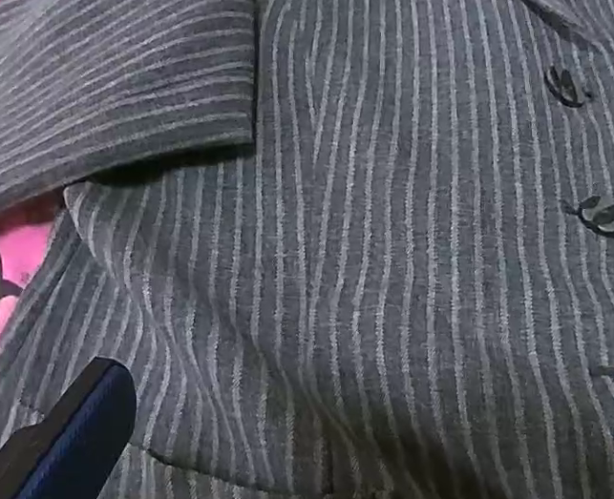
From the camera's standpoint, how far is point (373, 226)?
0.680 ft

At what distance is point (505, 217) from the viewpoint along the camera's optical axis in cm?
20.0

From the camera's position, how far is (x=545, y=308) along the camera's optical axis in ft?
0.586

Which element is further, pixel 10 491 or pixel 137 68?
pixel 137 68

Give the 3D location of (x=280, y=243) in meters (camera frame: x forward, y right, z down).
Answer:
(0.213, -0.010, -0.002)

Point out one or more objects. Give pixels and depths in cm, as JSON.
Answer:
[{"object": "long grey pinstriped coat", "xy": [388, 159], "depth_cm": 21.8}]

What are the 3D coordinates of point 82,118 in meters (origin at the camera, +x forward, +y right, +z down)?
(0.215, -0.089, -0.049)

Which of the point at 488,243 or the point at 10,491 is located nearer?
the point at 10,491

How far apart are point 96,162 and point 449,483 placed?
16.3 centimetres

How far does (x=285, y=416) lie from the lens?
160 millimetres

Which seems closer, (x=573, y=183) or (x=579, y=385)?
(x=579, y=385)

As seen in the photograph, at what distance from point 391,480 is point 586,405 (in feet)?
0.208

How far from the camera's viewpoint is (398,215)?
20.7 centimetres

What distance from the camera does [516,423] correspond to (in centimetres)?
15.9

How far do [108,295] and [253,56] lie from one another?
0.114 meters

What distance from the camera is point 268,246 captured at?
0.213 m

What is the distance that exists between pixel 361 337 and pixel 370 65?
0.403 ft

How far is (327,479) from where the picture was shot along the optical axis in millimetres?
149
